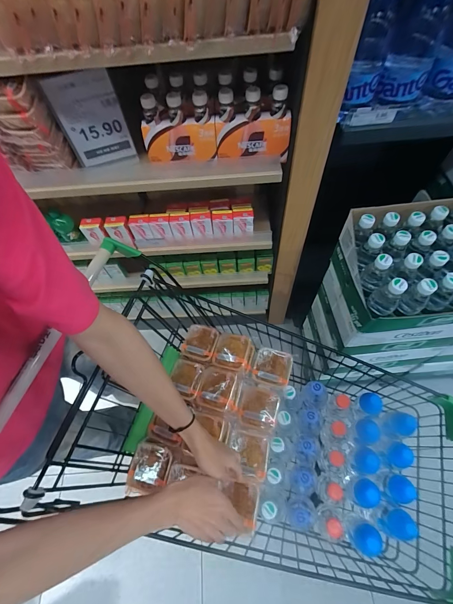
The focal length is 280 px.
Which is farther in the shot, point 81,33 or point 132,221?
point 132,221

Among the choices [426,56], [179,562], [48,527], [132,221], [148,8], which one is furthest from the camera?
[179,562]

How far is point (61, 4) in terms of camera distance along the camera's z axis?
0.461 meters

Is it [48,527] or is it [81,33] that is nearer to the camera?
[48,527]

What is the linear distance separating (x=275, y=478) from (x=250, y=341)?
12.21 inches

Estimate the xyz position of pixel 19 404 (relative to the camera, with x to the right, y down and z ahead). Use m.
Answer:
(-0.370, 0.183, 0.508)

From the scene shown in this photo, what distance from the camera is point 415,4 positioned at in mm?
497

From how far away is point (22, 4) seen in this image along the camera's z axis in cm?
46.7

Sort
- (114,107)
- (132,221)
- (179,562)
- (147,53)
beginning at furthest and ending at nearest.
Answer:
(179,562) > (132,221) > (114,107) > (147,53)

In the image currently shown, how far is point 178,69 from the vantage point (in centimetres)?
63.9

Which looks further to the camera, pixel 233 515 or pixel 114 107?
pixel 114 107

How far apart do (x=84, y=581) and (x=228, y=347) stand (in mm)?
1079

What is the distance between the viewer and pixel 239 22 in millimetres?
464

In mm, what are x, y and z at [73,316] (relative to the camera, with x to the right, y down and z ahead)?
(-179, 17, 333)

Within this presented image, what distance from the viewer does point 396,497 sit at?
0.598 metres

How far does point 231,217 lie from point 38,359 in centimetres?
61.9

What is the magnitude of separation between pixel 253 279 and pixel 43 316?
0.877 m

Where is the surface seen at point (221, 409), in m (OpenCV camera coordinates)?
(-0.011, 0.254, 0.670)

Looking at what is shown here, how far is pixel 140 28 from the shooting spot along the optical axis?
1.612 ft

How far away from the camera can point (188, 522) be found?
0.442 metres

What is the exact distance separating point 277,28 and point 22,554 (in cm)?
82.2

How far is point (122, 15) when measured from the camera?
1.556 ft

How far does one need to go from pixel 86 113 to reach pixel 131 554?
1.465 metres
